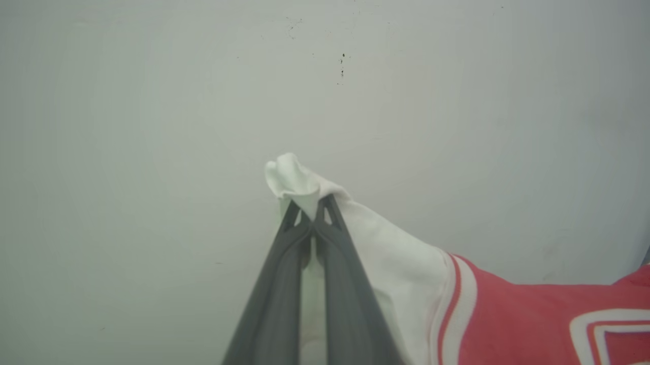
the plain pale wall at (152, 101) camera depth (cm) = 36.7
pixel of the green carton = Not visible
